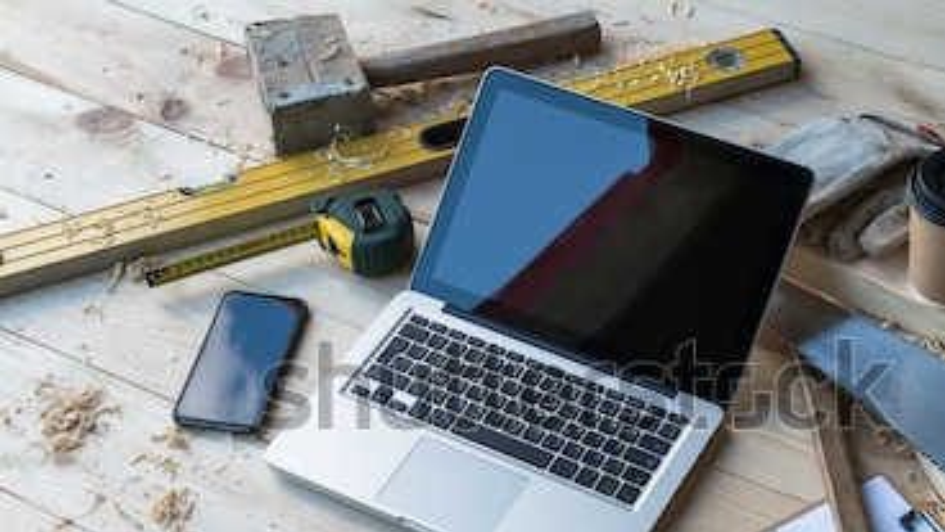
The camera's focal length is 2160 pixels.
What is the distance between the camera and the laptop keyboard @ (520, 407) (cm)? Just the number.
162.7
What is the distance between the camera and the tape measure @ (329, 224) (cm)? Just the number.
176.0
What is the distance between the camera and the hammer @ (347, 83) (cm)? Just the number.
186.3
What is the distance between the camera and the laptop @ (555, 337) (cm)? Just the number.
165.6
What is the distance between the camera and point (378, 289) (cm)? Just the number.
176.5
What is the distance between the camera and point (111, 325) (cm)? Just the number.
175.1
